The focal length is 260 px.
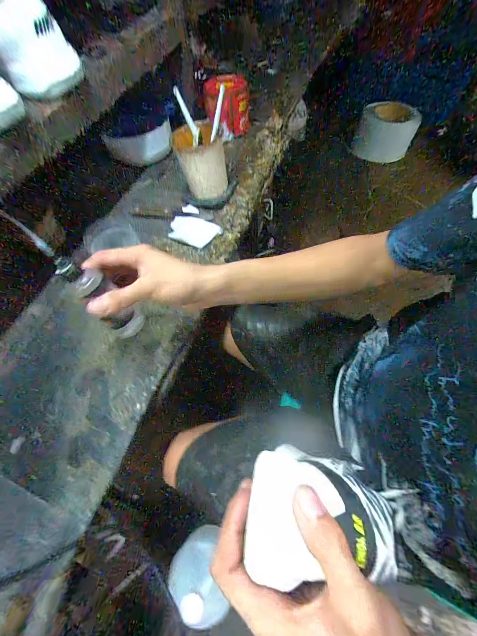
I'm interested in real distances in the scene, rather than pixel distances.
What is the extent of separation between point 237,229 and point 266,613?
489 mm

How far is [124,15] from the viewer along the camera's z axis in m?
0.343

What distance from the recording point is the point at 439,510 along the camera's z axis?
245mm

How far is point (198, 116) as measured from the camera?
0.615 m

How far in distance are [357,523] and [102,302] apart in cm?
28.5

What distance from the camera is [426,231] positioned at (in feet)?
0.921

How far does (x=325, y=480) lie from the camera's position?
0.202 meters

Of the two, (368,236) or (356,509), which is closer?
(356,509)

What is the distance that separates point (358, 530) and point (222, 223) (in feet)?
1.541

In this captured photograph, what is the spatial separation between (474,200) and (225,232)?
35.2cm

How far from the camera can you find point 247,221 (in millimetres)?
514

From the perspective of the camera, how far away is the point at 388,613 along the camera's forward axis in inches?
5.71

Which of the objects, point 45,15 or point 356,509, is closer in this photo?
point 356,509

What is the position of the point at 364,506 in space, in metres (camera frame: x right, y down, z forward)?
(0.088, 0.132, 0.183)

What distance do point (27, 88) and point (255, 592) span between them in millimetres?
594

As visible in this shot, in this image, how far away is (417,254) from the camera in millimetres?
291

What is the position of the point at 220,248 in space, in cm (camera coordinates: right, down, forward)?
(-3.3, -12.6, 47.7)

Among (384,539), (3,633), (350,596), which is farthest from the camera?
(3,633)

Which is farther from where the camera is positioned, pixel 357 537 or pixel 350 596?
pixel 357 537

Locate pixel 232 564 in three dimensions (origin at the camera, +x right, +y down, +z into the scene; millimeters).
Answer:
(-4, 169, 180)

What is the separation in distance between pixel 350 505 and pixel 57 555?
36.7cm

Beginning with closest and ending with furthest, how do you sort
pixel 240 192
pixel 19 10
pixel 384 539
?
pixel 384 539, pixel 19 10, pixel 240 192

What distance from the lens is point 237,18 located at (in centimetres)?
24.7
